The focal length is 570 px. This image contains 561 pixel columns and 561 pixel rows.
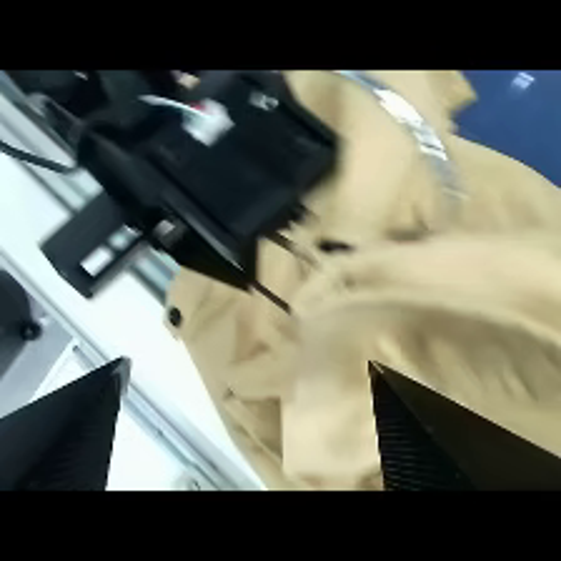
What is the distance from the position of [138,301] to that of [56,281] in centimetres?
10.2

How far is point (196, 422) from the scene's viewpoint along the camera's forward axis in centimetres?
53.1

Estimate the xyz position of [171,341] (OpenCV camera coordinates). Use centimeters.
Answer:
(-6.8, 2.9, 53.9)

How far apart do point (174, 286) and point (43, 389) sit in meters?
0.187

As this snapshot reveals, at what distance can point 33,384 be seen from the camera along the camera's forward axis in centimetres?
59.5

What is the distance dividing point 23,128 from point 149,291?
232mm

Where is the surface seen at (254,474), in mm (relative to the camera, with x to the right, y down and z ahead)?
(9, 144, 507)

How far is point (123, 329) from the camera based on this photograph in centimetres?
56.0

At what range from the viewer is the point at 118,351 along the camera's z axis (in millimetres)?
564

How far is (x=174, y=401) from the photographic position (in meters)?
0.540

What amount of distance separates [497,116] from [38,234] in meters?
0.445

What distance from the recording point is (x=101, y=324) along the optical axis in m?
0.571

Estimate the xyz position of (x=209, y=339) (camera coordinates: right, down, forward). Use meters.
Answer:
(-0.030, 0.024, 0.494)

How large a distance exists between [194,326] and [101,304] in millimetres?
118

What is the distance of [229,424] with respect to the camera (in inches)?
19.74

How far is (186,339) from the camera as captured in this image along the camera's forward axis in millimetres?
514

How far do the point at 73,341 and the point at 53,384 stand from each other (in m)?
0.051

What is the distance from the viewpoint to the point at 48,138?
597 millimetres
